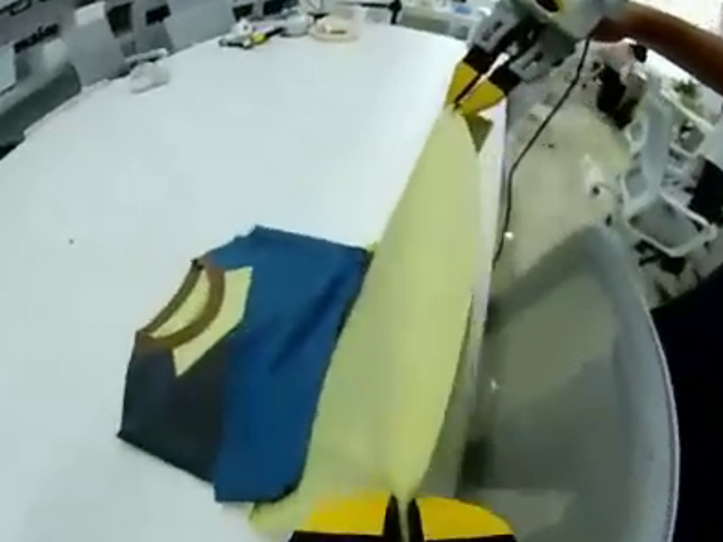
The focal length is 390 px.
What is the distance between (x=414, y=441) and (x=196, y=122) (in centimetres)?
81.6

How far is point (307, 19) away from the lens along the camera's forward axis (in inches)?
53.43

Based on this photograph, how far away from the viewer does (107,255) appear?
18.15 inches

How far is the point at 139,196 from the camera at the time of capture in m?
0.554

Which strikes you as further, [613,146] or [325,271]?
[613,146]

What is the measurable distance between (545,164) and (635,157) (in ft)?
3.293

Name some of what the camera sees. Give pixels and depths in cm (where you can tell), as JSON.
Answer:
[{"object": "white table", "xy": [30, 266]}, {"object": "brown-and-yellow collar", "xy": [211, 314], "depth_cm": 40.8}]

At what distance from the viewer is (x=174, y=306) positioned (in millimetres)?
409

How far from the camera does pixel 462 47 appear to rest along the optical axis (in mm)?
1603

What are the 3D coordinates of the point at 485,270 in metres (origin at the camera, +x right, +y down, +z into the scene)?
(0.166, -0.003, 0.508)

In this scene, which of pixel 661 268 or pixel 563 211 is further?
pixel 563 211

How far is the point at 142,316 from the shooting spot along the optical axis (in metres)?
0.400

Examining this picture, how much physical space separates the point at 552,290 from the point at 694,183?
2.134 metres

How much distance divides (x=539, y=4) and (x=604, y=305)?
0.285m

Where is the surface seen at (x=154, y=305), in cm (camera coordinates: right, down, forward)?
(-24.4, 3.3, 41.2)

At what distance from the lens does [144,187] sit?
1.878 ft

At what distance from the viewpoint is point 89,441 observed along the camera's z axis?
29.0cm

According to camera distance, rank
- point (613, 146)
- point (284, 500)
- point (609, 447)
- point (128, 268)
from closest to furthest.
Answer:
1. point (609, 447)
2. point (284, 500)
3. point (128, 268)
4. point (613, 146)
